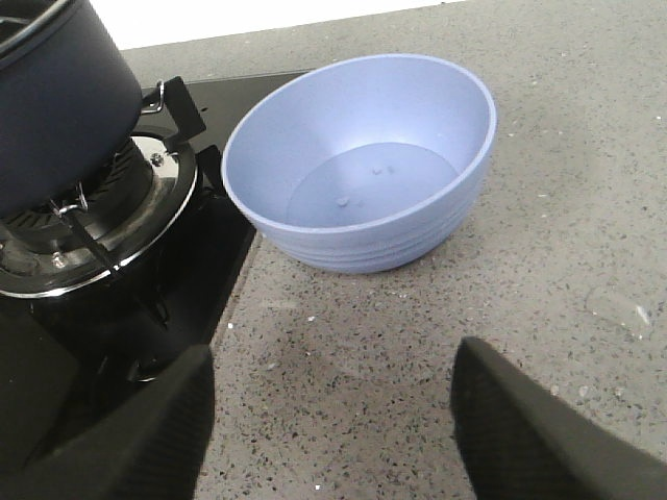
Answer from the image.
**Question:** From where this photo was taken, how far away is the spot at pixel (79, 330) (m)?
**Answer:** About 0.323 m

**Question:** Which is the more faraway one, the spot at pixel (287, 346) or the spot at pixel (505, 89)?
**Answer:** The spot at pixel (505, 89)

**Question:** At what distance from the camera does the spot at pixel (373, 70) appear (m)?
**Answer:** About 0.328 m

